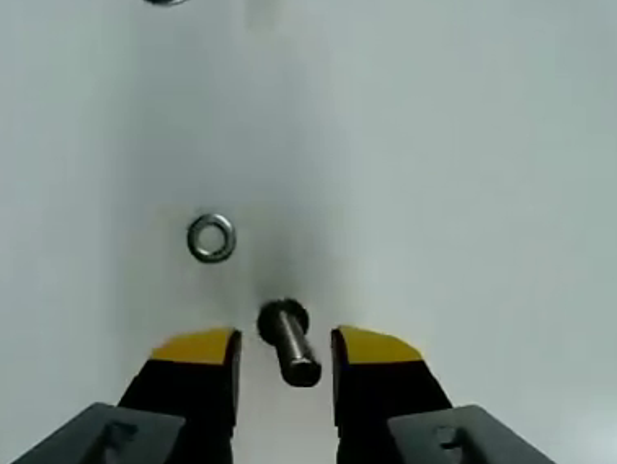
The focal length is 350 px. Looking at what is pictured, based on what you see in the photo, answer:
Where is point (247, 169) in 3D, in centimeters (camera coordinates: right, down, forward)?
(-2.4, -2.5, 13.5)

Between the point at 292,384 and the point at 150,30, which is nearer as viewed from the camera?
the point at 292,384

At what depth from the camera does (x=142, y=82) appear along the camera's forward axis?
0.128m

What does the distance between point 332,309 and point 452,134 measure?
97 millimetres

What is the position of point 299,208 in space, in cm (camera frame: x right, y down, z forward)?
(-0.4, -0.9, 13.8)

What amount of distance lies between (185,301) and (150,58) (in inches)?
4.23

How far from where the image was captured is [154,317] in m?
0.129

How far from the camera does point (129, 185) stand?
12.7 cm

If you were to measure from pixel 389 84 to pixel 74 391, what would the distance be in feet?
0.673

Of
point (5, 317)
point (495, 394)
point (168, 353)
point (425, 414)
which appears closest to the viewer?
point (425, 414)

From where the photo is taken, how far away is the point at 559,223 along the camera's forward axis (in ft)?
0.534

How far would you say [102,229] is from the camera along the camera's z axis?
0.125 meters

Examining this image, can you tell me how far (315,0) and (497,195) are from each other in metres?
0.131

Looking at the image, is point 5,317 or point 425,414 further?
point 5,317

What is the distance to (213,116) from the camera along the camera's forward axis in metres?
0.133

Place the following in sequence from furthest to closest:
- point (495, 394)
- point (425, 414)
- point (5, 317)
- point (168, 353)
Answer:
1. point (495, 394)
2. point (5, 317)
3. point (168, 353)
4. point (425, 414)

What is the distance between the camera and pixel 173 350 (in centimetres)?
9.2

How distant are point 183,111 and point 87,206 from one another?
58 mm

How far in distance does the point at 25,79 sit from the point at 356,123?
16.7 cm

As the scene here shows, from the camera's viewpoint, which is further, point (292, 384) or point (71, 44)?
point (71, 44)

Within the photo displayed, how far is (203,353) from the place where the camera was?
3.60 inches

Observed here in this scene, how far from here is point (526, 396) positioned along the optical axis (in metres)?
0.159

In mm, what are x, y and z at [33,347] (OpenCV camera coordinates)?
(-125, 61, 118)
